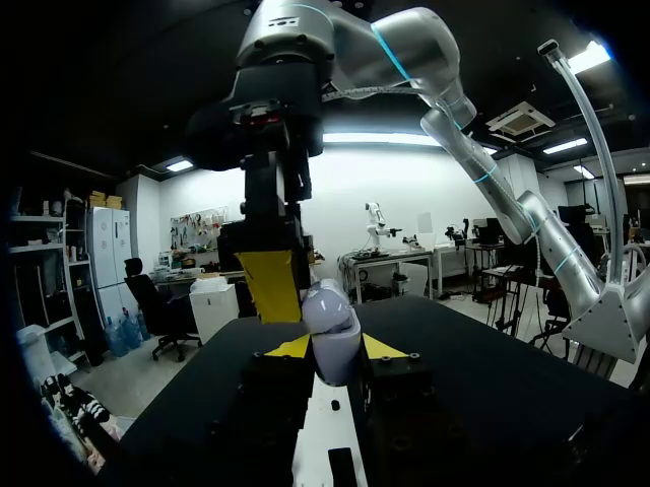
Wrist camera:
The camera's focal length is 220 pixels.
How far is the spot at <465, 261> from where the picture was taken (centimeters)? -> Maybe 331.8cm.
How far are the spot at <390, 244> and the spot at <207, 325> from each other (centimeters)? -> Looks like 257.1cm.
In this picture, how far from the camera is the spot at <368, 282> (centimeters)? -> Looks like 322.6cm.
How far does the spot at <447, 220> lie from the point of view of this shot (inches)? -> It's about 132.0in away.
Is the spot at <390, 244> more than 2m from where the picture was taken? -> yes
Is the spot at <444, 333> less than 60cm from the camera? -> yes
